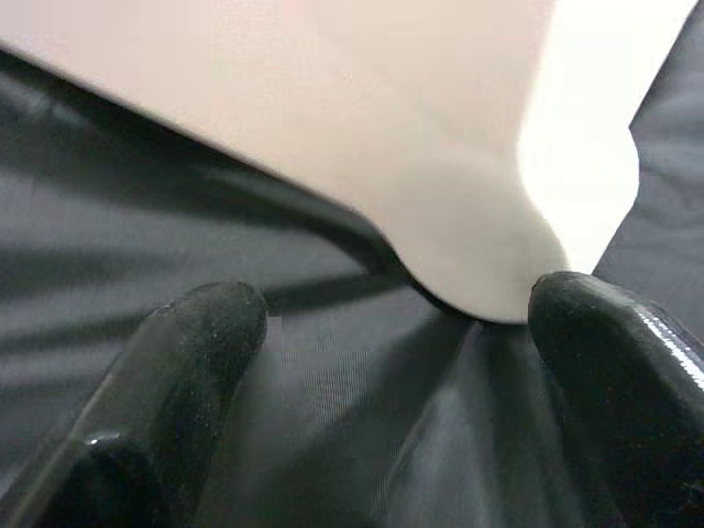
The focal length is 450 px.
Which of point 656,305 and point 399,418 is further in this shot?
point 399,418

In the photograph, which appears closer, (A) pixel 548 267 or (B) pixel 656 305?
(B) pixel 656 305

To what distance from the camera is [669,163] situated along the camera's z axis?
0.552 feet

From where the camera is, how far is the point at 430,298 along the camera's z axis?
129 mm

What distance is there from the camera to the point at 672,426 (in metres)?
0.060

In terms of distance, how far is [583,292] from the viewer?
0.269 ft

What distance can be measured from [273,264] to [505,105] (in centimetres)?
7.6

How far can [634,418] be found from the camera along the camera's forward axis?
0.218ft

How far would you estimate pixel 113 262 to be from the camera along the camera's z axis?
128 mm

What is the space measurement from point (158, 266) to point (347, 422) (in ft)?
0.226

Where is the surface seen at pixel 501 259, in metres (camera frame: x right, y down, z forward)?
(0.035, -0.001, 0.106)

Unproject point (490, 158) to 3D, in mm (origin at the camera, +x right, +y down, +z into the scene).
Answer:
(28, -22, 94)

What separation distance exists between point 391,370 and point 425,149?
2.18 inches

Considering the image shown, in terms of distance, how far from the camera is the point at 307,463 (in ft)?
0.330

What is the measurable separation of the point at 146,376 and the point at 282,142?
6.9 cm

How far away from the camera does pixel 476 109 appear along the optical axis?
9.0 centimetres

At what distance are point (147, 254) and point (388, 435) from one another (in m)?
0.084

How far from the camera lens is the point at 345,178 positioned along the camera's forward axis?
0.113 m

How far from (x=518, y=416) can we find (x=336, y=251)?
0.067m

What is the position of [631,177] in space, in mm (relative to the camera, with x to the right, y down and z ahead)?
(83, -26, 133)

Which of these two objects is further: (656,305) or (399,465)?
(399,465)
